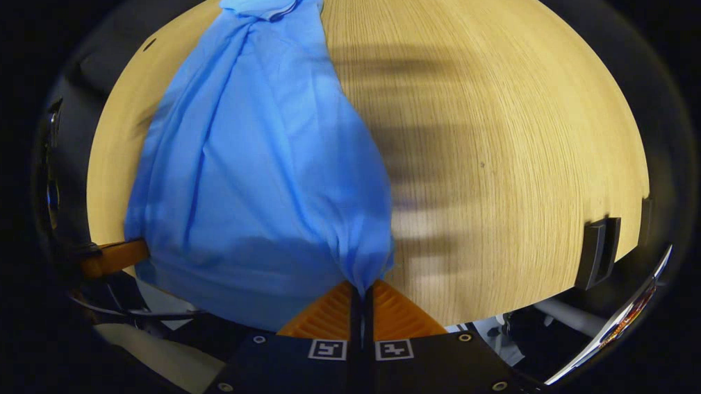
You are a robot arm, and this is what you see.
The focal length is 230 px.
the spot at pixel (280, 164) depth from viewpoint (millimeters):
151
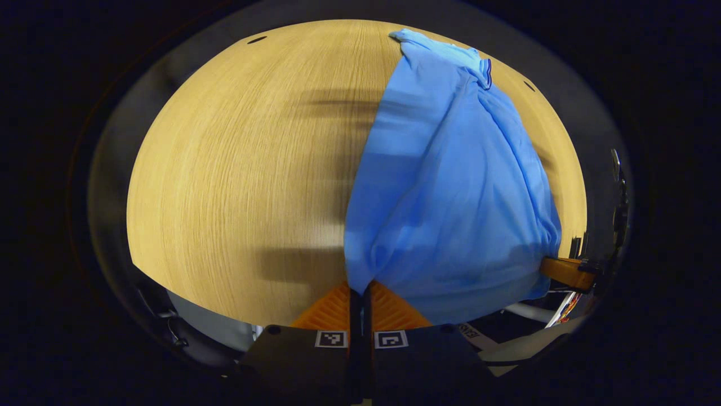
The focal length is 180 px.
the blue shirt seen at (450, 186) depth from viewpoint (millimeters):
142
